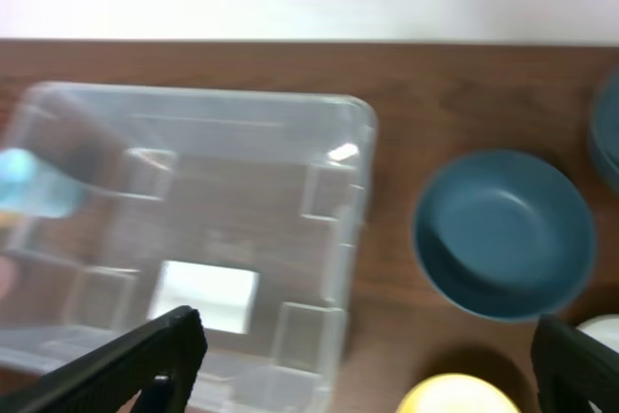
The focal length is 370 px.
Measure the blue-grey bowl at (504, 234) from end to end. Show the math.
Real span ≈ 16.6 cm
Edge pixels: (413, 235), (595, 235)
Apparent span = 595 - 413 = 182 px
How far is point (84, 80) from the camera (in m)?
0.584
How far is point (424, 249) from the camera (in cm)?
38.5
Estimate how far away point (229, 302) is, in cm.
43.5
